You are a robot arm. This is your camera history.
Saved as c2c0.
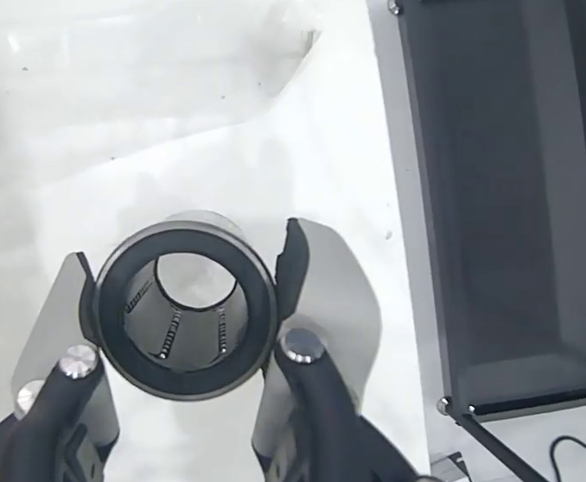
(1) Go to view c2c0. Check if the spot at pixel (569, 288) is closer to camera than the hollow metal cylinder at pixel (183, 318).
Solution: No
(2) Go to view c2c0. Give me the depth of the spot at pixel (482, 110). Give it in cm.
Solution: 81.2
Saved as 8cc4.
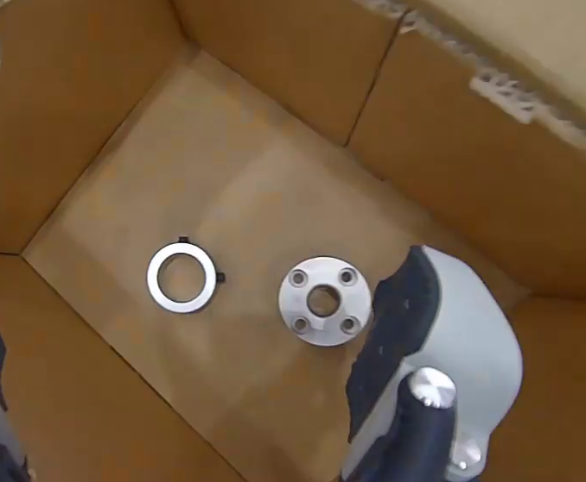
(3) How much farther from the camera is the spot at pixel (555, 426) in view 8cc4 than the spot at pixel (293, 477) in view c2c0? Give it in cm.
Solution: 10.3
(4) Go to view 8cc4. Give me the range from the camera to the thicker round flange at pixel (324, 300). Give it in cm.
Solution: 27.6
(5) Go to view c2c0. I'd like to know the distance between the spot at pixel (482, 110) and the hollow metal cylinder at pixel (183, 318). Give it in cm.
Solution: 81.5
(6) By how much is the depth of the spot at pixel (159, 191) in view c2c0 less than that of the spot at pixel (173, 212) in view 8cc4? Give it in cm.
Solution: 9.8
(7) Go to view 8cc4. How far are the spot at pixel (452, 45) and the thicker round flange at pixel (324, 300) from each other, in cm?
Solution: 16.9
